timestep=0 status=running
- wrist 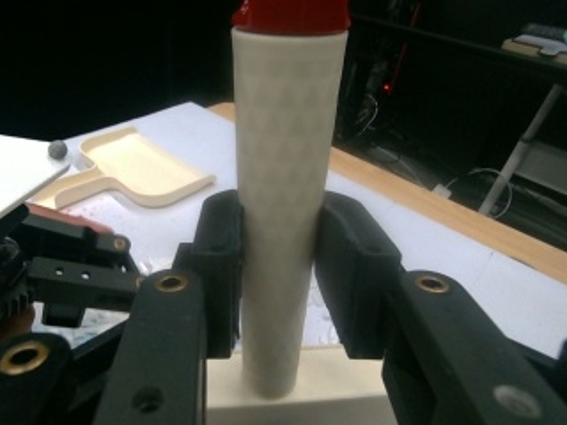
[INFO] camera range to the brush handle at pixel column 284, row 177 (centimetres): 8
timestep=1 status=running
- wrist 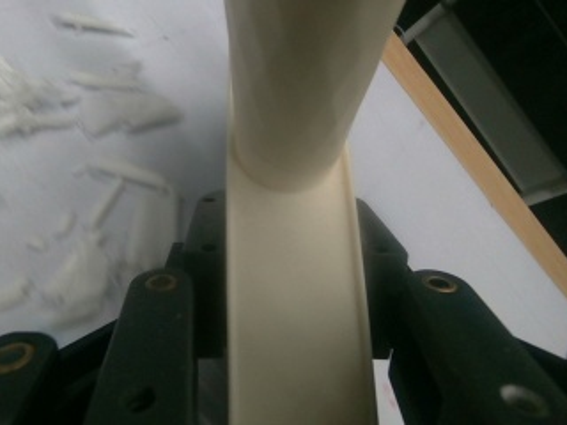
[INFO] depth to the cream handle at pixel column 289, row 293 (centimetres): 8
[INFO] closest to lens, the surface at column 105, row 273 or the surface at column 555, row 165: surface at column 105, row 273
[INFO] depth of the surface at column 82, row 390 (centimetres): 6
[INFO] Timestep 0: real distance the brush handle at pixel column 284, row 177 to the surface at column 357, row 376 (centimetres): 11
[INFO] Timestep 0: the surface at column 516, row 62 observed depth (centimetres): 125
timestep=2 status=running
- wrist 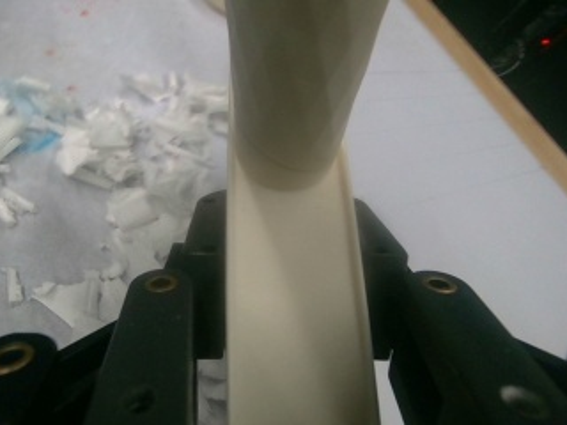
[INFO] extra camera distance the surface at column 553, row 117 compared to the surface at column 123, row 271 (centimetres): 145
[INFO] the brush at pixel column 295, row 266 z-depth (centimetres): 8
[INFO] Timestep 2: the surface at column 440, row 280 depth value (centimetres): 8
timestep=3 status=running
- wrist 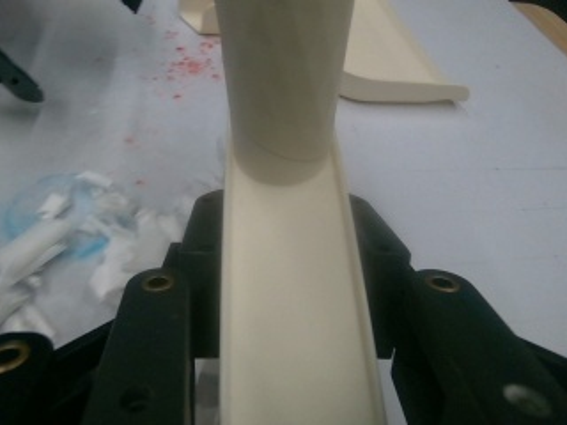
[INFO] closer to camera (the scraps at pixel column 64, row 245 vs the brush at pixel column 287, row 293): brush
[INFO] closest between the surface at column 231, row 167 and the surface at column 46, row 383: surface at column 46, row 383
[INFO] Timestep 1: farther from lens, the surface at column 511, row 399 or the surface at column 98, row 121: surface at column 98, row 121
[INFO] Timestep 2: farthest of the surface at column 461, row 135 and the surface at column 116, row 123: surface at column 461, row 135
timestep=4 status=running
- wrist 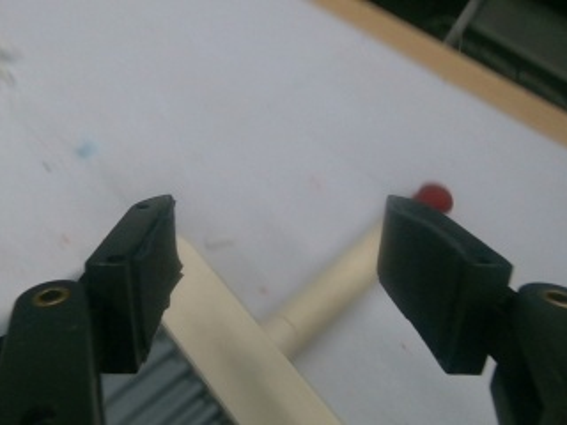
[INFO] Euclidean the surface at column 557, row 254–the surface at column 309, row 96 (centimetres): 19
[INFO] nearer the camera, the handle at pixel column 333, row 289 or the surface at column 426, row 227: surface at column 426, row 227
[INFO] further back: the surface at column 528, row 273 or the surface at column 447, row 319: surface at column 528, row 273
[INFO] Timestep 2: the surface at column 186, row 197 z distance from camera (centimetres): 19
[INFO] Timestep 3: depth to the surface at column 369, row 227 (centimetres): 9
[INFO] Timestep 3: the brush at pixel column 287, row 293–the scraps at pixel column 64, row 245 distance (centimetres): 12
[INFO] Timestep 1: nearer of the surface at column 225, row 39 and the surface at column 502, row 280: surface at column 225, row 39
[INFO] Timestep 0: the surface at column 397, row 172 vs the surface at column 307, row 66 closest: surface at column 307, row 66
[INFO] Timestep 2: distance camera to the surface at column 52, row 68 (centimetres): 20
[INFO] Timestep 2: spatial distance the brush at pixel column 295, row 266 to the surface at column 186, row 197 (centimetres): 12
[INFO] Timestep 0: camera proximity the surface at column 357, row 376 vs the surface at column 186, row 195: surface at column 357, row 376
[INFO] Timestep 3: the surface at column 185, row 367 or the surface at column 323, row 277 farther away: surface at column 323, row 277
